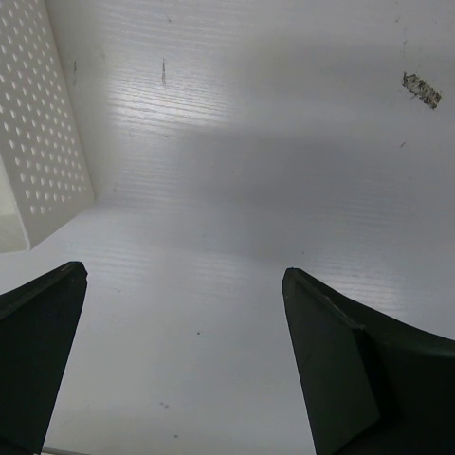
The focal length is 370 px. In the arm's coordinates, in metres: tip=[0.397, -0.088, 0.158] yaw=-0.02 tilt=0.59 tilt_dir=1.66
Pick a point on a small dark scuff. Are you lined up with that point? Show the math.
Small dark scuff: at (417, 85)
Spot straight below the gripper: (203, 198)
Offset right in the picture ≈ 0.142 m
Offset up in the picture ≈ 0.082 m
Picture right, in the arm's axes = (cos(yaw), sin(yaw)) = (cos(-0.02), sin(-0.02)) = (1.000, -0.020)
Picture up, in the arm's axes = (-sin(yaw), cos(yaw)) = (0.020, 1.000)
Move = offset right × picture right + offset up × picture up = 0.142 × (1.000, -0.020) + 0.082 × (0.020, 1.000) = (0.144, 0.079) m
New position = tip + move = (0.397, -0.088) + (0.144, 0.079) = (0.541, -0.009) m
Distance to move = √(0.144² + 0.079²) = 0.164 m
Lined up (within 0.02 m)? 0.164 ≥ 0.02, so no
